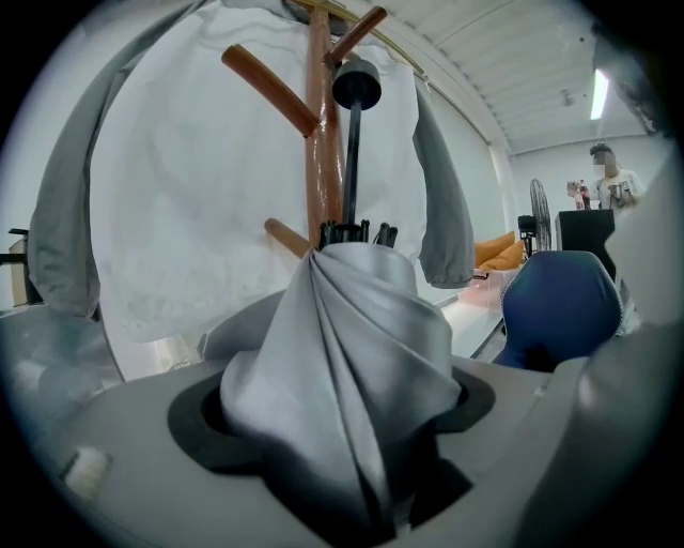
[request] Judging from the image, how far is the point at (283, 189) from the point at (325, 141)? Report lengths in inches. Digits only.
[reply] 3.3
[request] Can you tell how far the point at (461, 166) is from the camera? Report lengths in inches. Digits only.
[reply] 42.3
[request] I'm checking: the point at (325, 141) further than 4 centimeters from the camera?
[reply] yes
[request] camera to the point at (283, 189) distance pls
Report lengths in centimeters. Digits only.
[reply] 16.4
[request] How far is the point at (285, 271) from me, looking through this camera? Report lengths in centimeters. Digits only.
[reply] 16.2
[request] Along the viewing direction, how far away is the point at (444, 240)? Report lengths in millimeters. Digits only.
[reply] 236
